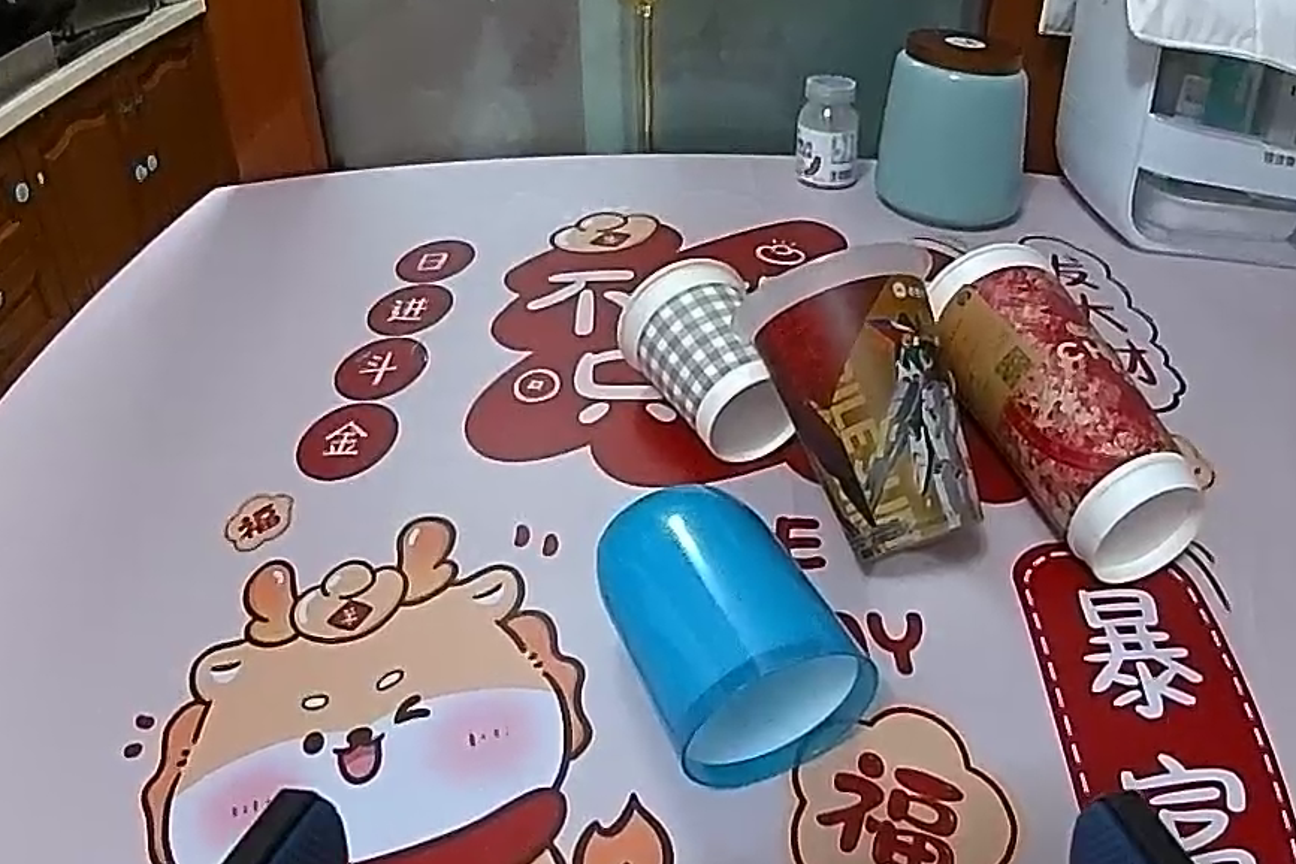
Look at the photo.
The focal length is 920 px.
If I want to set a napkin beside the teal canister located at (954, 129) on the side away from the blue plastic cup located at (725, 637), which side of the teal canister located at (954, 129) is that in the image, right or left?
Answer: right
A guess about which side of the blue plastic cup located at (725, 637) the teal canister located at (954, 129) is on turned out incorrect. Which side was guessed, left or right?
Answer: left
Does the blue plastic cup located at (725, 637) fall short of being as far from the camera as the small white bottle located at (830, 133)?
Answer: yes
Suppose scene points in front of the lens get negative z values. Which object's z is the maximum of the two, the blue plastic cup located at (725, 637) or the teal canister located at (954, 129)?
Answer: the blue plastic cup
